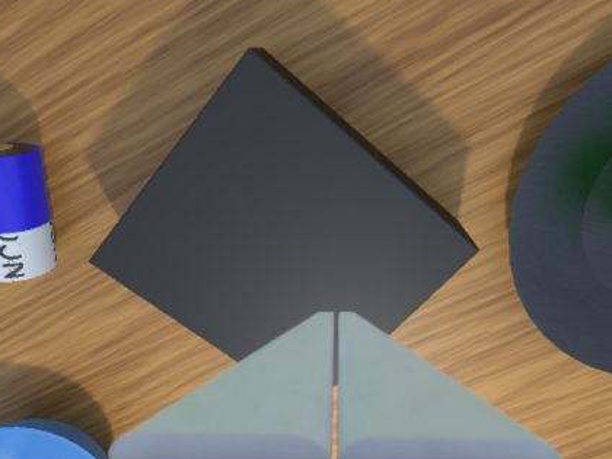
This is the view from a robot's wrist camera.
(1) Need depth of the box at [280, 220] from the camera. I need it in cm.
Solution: 20.2 cm
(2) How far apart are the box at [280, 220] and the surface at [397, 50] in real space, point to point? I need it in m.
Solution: 0.097 m
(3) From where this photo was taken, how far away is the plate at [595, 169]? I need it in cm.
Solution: 22.0 cm
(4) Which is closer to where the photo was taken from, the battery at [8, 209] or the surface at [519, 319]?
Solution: The battery at [8, 209]
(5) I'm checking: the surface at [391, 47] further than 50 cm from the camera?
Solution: No
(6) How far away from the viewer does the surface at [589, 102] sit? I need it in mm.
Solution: 201 mm
